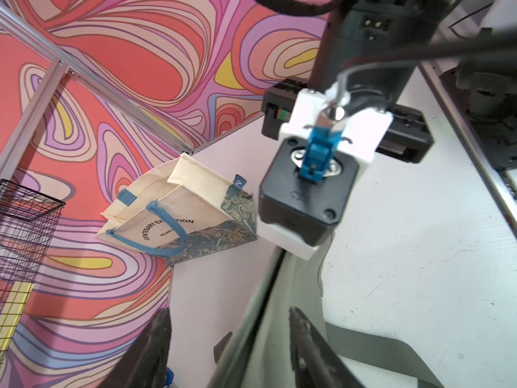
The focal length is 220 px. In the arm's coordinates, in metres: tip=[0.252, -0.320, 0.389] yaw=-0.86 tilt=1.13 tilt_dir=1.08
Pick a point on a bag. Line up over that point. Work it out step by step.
Bag: pixel (180, 216)
Where the gripper would land: (371, 330)
Offset right in the picture ≈ -0.280 m
Offset up in the picture ≈ 0.205 m
Picture right, in the arm's axes = (cos(yaw), sin(yaw)) = (cos(-0.86), sin(-0.86)) = (0.652, -0.758)
Picture up, in the arm's axes = (-sin(yaw), cos(yaw)) = (0.758, 0.652)
Move = offset right × picture right + offset up × picture up = -0.280 × (0.652, -0.758) + 0.205 × (0.758, 0.652) = (-0.027, 0.346) m
Target = tip + move = (0.252, -0.320) + (-0.027, 0.346) = (0.225, 0.026) m
Distance to move = √((-0.027)² + 0.346²) = 0.347 m
Lined up to begin with (within 0.02 m)? 0.347 ≥ 0.02, so no
